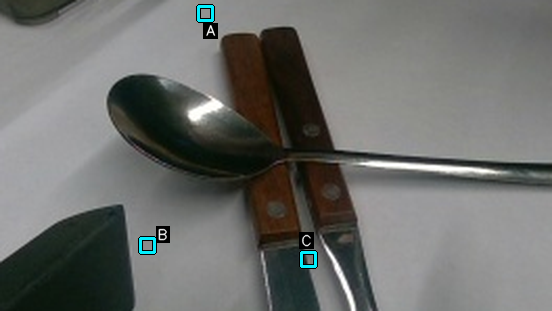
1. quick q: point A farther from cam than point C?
yes
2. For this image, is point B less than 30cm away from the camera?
yes
